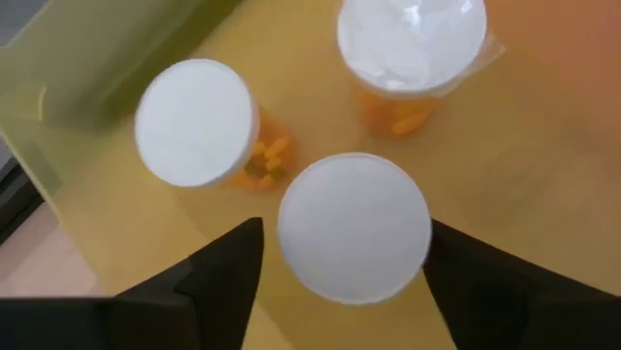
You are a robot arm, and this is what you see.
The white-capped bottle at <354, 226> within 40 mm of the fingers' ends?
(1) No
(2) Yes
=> (2)
